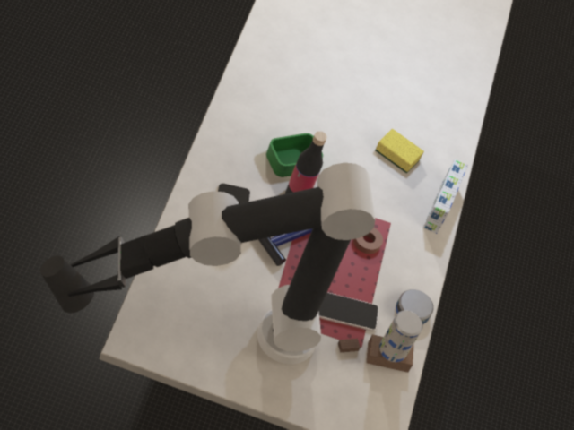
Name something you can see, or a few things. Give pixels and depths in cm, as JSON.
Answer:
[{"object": "tray", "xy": [287, 152], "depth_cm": 331.0}, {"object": "box", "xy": [445, 196], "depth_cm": 323.4}]

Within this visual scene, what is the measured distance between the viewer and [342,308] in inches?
120.51

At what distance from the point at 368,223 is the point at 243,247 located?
0.62m

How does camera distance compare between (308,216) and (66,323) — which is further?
(66,323)

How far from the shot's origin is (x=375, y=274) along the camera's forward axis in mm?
3153

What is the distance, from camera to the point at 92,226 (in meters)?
3.87

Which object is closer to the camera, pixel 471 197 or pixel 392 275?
pixel 392 275

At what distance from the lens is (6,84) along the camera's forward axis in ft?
13.46

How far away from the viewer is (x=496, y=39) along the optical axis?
3748 mm

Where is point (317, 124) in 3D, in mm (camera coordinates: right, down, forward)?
(79, -231, 3394)

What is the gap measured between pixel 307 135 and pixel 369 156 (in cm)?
18.0

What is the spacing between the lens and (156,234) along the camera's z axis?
2.67 m

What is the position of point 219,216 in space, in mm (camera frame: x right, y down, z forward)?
(-134, 3, 2623)

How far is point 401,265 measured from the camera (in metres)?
3.19

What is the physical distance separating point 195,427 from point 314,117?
89.5cm

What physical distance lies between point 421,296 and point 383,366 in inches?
8.25

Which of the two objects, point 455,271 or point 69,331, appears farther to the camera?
point 455,271

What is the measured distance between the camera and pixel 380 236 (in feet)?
10.50
